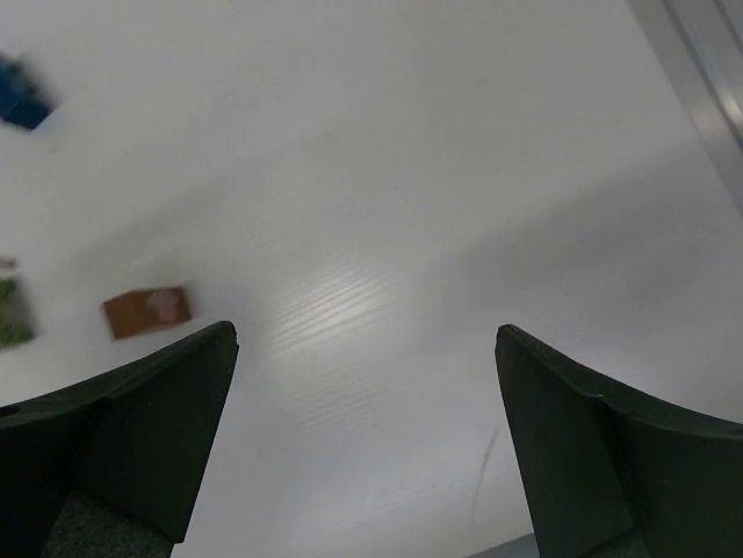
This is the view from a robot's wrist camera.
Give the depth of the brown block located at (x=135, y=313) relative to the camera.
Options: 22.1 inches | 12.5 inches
12.5 inches
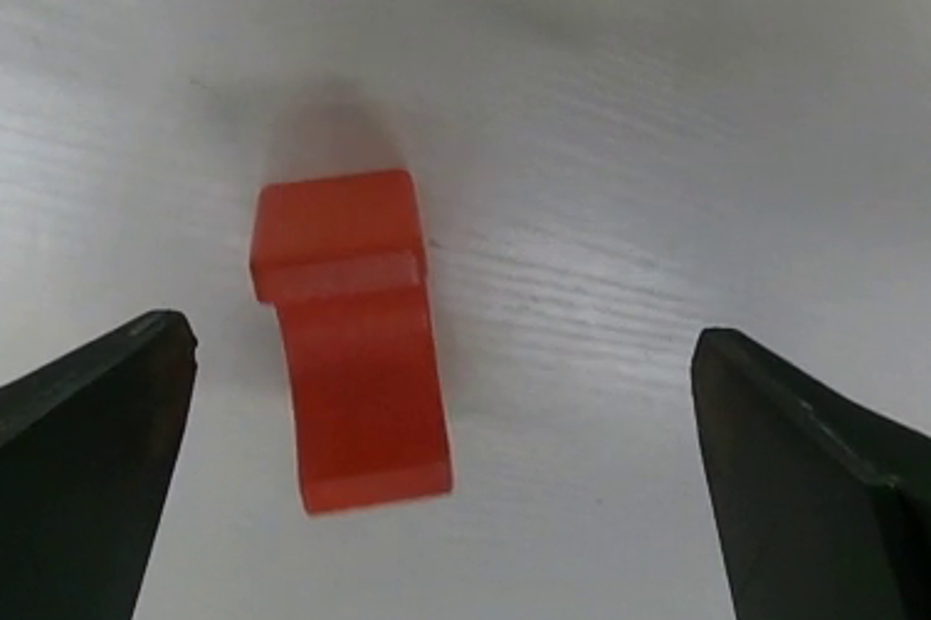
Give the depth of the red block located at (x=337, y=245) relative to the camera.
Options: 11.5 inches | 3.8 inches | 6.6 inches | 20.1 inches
6.6 inches
